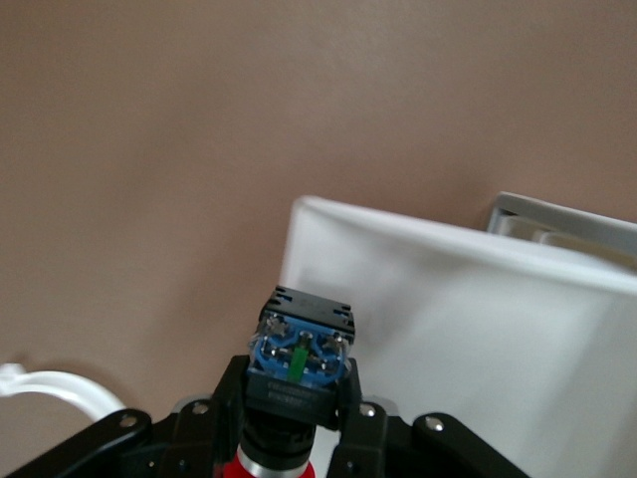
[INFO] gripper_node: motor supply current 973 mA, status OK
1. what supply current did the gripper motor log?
The logged motor supply current was 973 mA.
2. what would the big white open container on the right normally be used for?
It's normally used for holding or storing things.
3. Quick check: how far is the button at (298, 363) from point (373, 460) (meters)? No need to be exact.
0.05 meters
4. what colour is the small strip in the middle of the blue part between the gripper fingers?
green
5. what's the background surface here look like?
plain brownish surface
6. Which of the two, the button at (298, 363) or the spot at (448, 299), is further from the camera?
the spot at (448, 299)
